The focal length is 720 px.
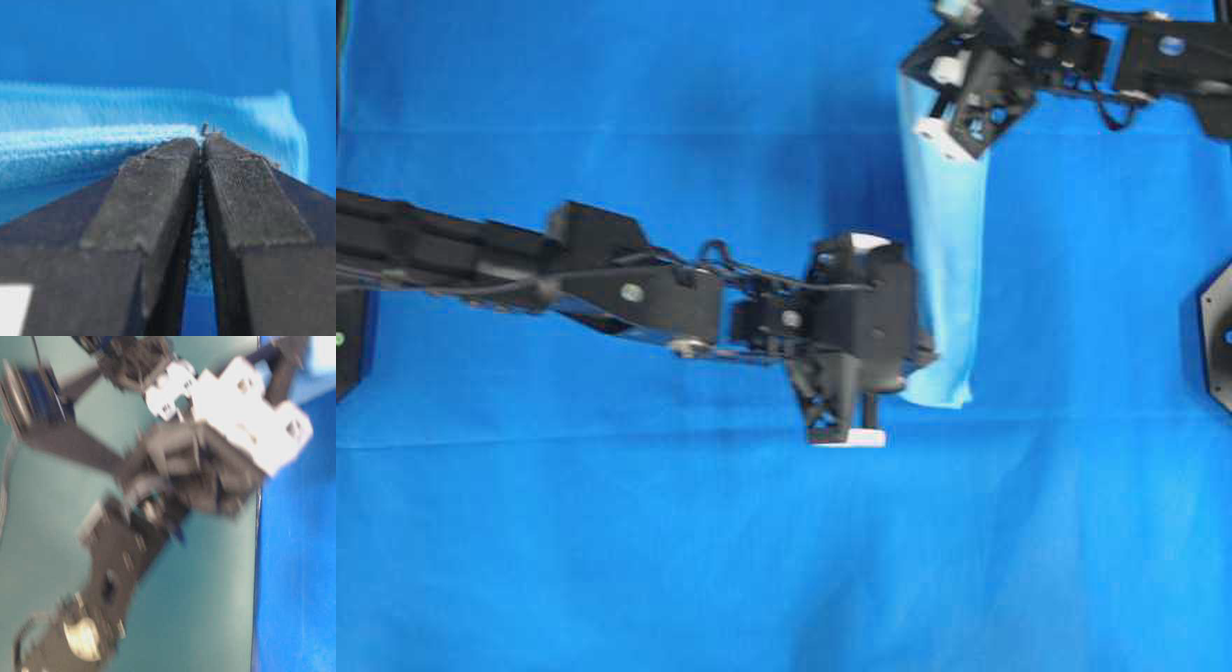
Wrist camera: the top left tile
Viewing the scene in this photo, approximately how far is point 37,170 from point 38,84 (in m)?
0.096

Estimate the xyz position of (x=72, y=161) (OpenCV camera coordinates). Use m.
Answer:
(-0.021, -0.001, 0.157)

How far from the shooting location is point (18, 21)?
246 millimetres

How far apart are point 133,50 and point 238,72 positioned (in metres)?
0.036

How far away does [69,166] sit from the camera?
0.157m

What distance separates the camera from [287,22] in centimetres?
23.8

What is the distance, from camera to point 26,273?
67 millimetres

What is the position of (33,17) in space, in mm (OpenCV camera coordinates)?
(-46, -52, 246)

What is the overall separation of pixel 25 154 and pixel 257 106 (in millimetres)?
101

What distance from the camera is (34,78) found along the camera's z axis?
0.781 feet

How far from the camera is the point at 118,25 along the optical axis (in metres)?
0.242

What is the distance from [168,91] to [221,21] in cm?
3.1

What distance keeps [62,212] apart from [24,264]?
14mm

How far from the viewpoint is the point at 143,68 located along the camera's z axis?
0.236 meters

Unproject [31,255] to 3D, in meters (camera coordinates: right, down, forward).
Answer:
(-0.013, 0.008, 0.070)

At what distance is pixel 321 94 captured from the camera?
228 mm

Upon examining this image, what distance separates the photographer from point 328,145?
223 millimetres

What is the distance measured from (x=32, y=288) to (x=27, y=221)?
0.050 feet
